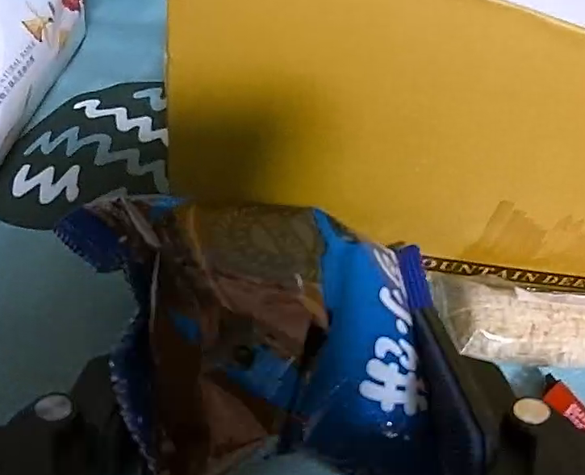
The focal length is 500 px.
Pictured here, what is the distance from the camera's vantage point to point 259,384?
0.297 feet

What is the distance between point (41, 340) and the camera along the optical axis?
16.2cm

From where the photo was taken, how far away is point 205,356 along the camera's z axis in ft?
0.294

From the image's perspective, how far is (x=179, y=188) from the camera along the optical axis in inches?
6.92

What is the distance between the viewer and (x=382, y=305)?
104 millimetres

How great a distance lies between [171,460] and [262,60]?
0.342ft

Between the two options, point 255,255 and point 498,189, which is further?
point 498,189

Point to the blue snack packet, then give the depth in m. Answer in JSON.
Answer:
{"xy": [292, 360], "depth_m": 0.091}

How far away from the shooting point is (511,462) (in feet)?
0.230

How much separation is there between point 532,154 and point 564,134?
1.3 cm

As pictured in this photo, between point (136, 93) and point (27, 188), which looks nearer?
point (27, 188)

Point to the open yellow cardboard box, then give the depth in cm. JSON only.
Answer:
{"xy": [453, 126], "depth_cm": 14.1}

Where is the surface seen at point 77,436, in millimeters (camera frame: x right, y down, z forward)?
(-37, 36, 77)

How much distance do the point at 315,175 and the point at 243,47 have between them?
0.050 metres

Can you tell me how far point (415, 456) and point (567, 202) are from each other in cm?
11.3

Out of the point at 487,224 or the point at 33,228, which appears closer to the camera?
the point at 487,224

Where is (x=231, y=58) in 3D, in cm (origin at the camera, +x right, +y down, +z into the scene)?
(-1.7, -5.0, 13.3)

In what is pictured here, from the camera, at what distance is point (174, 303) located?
0.093m

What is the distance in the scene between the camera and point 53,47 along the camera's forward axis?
22.8 centimetres
